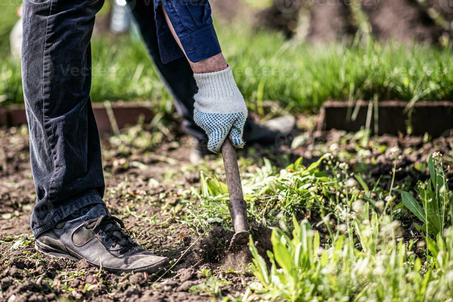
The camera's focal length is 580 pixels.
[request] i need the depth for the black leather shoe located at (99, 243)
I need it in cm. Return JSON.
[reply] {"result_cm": 121.5}
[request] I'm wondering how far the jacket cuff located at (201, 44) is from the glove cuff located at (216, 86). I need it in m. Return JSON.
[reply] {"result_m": 0.100}
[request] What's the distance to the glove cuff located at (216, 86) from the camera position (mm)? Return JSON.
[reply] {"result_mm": 1258}
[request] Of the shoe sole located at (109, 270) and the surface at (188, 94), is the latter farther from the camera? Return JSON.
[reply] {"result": true}
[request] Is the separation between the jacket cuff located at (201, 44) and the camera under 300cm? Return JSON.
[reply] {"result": true}
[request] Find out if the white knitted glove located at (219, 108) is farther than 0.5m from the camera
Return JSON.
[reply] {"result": true}
